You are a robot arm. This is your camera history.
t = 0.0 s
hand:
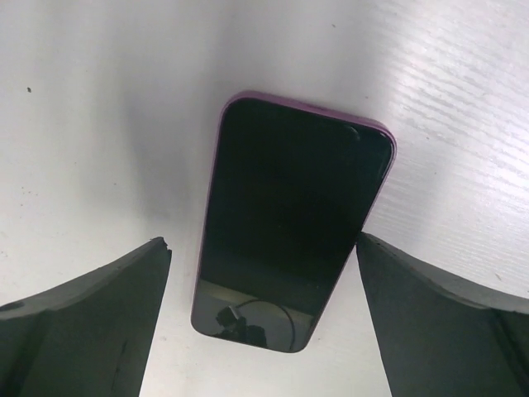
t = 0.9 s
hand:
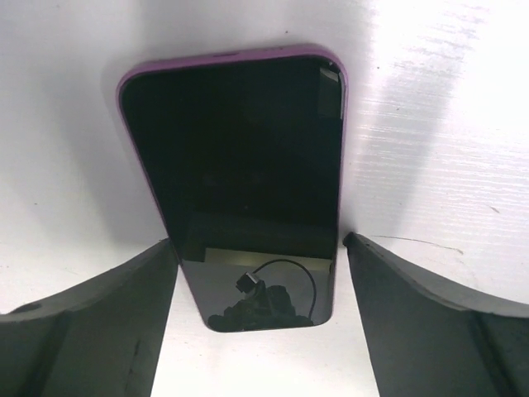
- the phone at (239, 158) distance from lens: 11.3 centimetres
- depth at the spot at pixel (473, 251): 15.7 centimetres
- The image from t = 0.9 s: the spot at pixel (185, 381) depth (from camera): 26.0 centimetres
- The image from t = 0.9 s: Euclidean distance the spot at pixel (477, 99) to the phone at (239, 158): 8.2 centimetres
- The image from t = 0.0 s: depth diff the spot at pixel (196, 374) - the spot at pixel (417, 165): 10.8 centimetres
